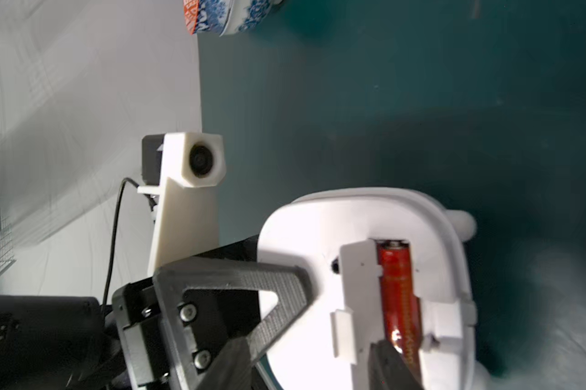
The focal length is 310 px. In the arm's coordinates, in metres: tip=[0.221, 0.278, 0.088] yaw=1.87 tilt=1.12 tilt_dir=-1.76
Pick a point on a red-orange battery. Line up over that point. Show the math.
Red-orange battery: at (403, 330)
Spot straight below the gripper: (351, 351)
Error right in the picture ≈ 0.005 m
Error up in the picture ≈ 0.005 m
Picture right, in the arm's axes = (cos(yaw), sin(yaw)) = (cos(1.87), sin(1.87)) = (-0.295, 0.956)
Picture up, in the arm's axes = (-sin(yaw), cos(yaw)) = (-0.956, -0.295)
Move = error right × picture right + error up × picture up = 0.005 × (-0.295, 0.956) + 0.005 × (-0.956, -0.295) = (-0.006, 0.003) m
Goal = tip + move = (0.221, 0.278) + (-0.006, 0.003) = (0.215, 0.281) m
Distance to move = √((-0.006)² + 0.003²) = 0.007 m
Lined up already (within 0.02 m)? 0.007 < 0.02, so yes
